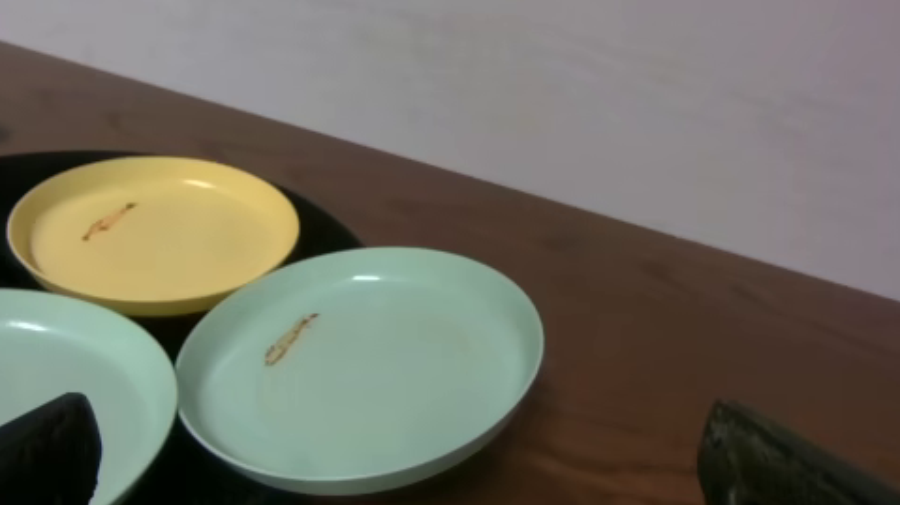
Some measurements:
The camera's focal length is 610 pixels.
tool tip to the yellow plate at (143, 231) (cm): 37.6
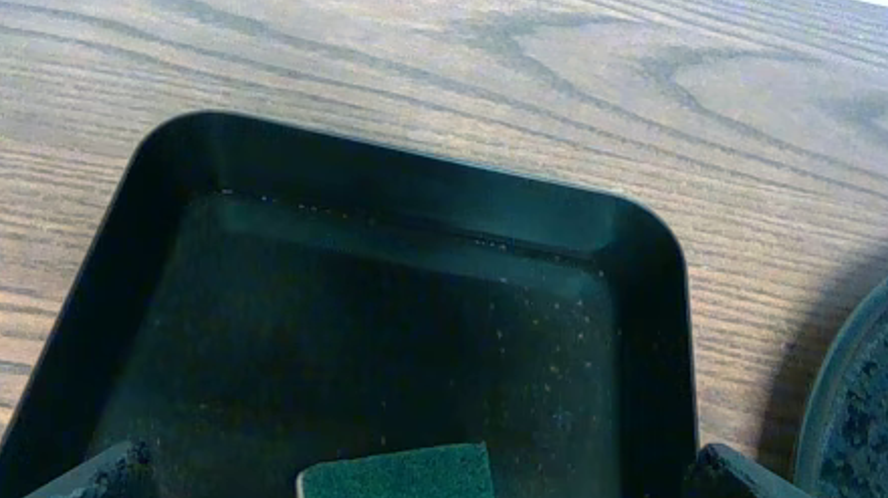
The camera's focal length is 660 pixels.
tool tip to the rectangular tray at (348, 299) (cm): 15.1
